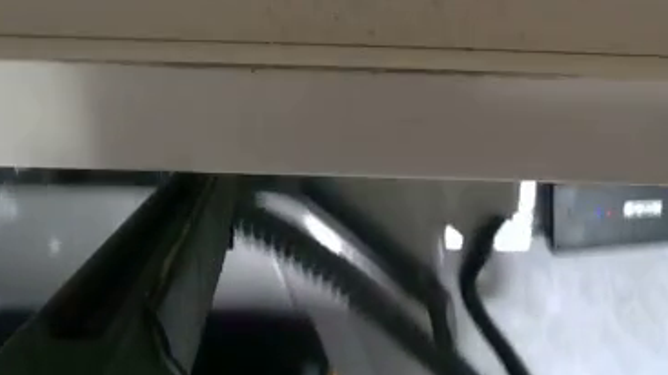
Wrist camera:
**Question:** Please compare point (597, 310) and point (308, 292) and say which is nearer to the camera.
**Answer:** That's point (308, 292).

**Question:** How far apart are point (308, 292) and point (448, 355) in real space, point to point? A rough figure will do.
**Answer:** 0.12 m

**Question:** What's the z-distance of point (419, 370) from the camera? A rough figure will do.
**Answer:** 0.47 m from the camera.

**Question:** how much farther is point (630, 370) compared to point (410, 332)
A rough figure will do.
**Answer:** Roughly 0.24 m.

**Question:** how far point (630, 370) from point (597, 310)
A rough figure will do.
**Answer:** Roughly 0.10 m in a straight line.

**Question:** How far does point (485, 337) sit from point (410, 332)? A rough figure will do.
**Answer:** Close to 0.27 m.

